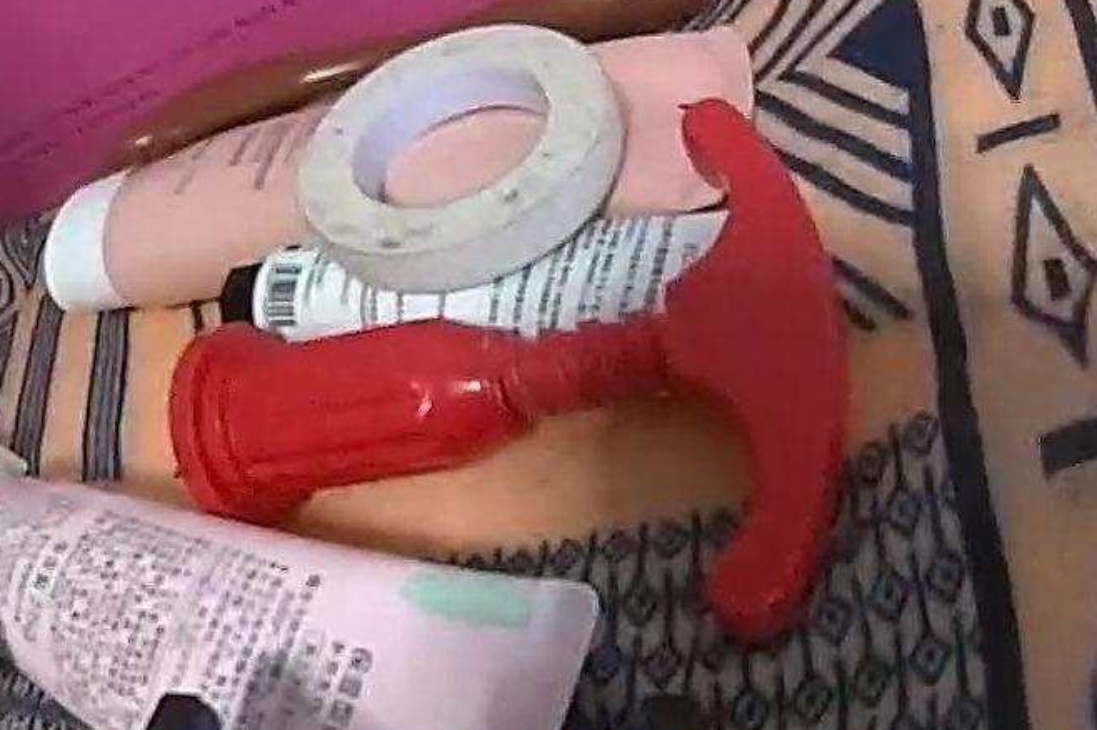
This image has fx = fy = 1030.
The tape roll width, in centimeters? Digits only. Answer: 5.7
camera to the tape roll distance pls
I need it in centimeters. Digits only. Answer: 15.9
